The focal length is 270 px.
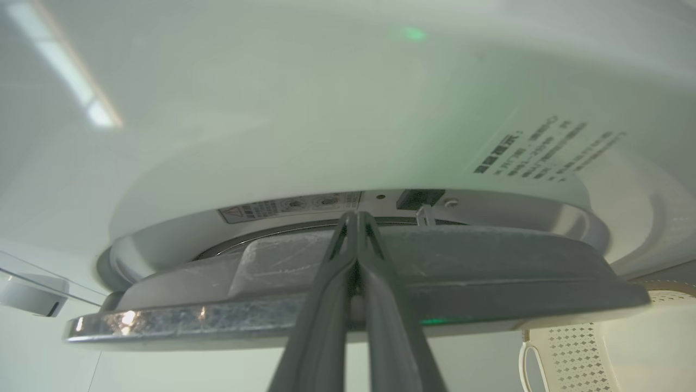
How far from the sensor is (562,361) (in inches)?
15.14
